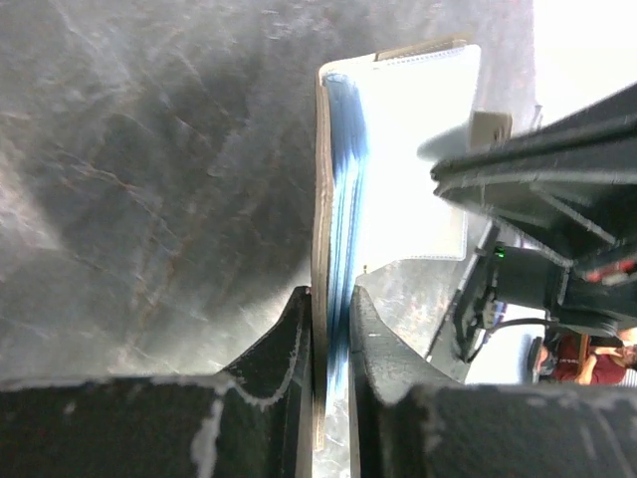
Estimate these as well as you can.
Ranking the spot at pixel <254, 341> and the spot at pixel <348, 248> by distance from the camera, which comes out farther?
spot at pixel <254, 341>

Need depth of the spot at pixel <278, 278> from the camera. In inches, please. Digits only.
7.5

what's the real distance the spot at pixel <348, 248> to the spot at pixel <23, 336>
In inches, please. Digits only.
3.4

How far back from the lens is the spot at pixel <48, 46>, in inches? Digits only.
4.3

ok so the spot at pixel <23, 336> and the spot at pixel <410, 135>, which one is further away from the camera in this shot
spot at pixel <410, 135>

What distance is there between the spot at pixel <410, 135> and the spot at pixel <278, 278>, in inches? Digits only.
3.3

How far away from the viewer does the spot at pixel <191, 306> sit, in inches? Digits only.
6.1

